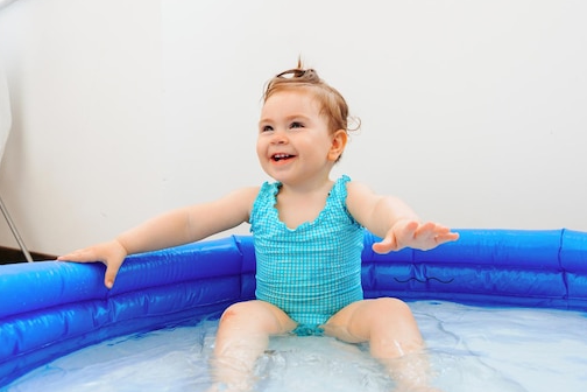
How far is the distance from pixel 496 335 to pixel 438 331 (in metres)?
0.11

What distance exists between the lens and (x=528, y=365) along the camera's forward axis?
3.04 ft

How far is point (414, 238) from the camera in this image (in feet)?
2.60

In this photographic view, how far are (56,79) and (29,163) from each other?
1.47ft

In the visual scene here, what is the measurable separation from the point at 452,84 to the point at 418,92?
0.34ft

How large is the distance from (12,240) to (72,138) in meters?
0.74

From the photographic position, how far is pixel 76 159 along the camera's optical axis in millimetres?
2413

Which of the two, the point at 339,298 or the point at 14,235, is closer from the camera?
the point at 339,298

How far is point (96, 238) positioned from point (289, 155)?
4.64ft

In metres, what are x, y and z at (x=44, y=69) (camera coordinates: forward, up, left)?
(2.55, 0.54, 1.06)

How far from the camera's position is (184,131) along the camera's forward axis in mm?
1925

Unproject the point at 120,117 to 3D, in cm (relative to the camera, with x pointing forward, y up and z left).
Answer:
(212, 28, 62)

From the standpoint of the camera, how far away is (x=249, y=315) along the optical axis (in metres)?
1.01

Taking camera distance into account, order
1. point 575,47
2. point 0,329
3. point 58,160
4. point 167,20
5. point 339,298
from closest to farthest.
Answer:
point 0,329
point 339,298
point 575,47
point 167,20
point 58,160

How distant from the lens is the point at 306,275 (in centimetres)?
115

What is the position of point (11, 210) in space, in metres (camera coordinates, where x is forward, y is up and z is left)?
(2.86, -0.07, 1.36)

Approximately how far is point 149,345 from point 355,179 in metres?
0.95

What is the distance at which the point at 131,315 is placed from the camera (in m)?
1.16

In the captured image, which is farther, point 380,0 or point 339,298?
point 380,0

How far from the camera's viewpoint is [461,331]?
1110 mm

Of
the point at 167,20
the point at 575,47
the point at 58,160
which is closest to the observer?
the point at 575,47

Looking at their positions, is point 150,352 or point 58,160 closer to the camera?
point 150,352

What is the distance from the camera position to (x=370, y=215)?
3.56 ft
